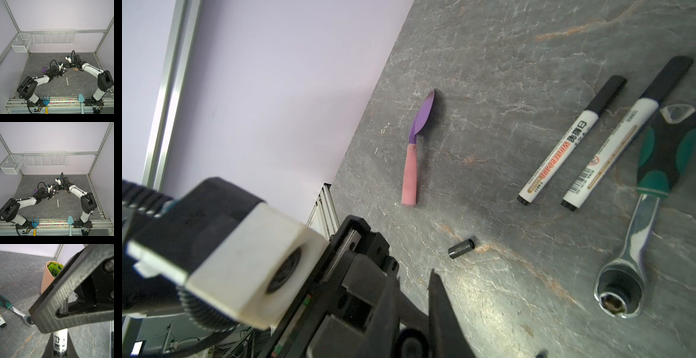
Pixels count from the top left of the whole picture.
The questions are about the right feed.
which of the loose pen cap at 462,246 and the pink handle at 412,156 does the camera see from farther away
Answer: The pink handle.
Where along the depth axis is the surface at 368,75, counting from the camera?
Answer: 58.0 centimeters.
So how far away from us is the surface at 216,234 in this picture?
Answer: 7.7 centimeters.
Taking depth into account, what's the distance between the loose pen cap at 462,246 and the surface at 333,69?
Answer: 52.3 centimeters.
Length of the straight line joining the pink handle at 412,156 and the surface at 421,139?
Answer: 4.0 centimeters.
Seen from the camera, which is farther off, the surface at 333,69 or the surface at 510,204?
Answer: The surface at 333,69.
